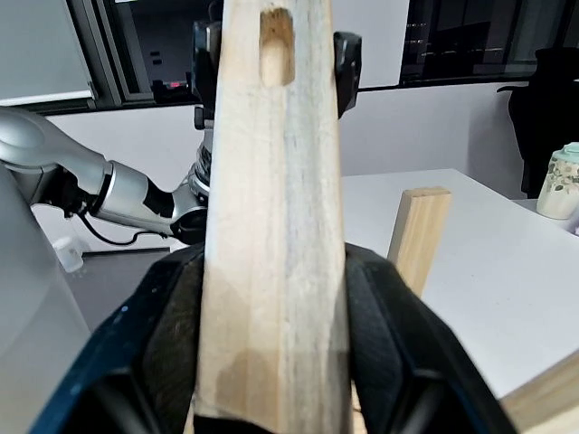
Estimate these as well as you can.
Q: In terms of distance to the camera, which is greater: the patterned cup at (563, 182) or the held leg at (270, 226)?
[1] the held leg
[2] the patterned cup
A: [2]
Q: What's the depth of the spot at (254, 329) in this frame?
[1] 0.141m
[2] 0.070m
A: [2]
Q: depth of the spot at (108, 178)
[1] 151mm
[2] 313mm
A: [2]
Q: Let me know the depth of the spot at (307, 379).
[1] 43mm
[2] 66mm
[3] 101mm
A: [2]
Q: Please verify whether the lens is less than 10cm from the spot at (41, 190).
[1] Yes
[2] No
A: [2]
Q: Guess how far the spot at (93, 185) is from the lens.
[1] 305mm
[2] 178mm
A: [1]
